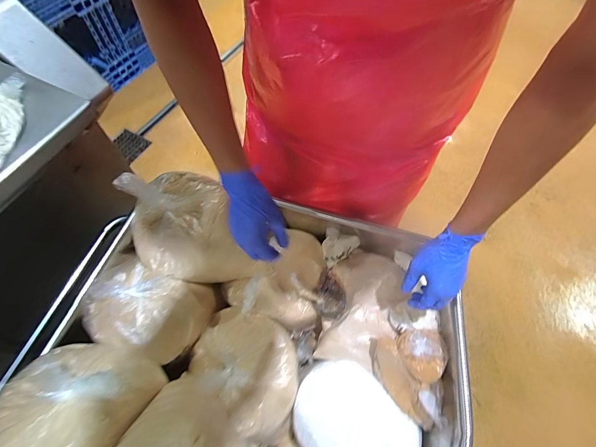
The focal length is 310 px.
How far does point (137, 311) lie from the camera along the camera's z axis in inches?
24.68

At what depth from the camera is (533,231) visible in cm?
155.1

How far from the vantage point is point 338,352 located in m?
0.633

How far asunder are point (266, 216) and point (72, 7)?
73.46 inches

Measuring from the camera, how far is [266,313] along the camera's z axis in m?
0.647

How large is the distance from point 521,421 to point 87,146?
172.0 cm

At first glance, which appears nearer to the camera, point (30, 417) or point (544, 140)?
point (544, 140)

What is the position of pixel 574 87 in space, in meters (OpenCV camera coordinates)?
(0.268, -0.132, 0.303)

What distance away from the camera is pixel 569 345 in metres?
1.262

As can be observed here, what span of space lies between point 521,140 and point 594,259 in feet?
5.275

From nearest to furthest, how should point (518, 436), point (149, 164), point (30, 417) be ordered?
point (30, 417) → point (518, 436) → point (149, 164)

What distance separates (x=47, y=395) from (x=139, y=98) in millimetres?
1811

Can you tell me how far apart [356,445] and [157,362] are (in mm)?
399

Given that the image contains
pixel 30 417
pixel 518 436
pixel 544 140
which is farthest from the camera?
pixel 518 436

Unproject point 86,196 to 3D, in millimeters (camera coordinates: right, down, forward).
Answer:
(-613, -77, 907)

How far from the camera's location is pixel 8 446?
0.434m

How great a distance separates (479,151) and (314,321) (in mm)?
1286

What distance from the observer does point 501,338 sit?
1272 mm

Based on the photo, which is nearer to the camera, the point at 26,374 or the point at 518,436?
the point at 26,374

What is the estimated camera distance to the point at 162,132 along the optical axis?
70.74 inches

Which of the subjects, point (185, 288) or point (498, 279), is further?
point (498, 279)

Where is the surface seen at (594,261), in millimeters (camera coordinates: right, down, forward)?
(1379, 178, 1456)

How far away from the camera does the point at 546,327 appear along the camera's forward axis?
1.297 metres
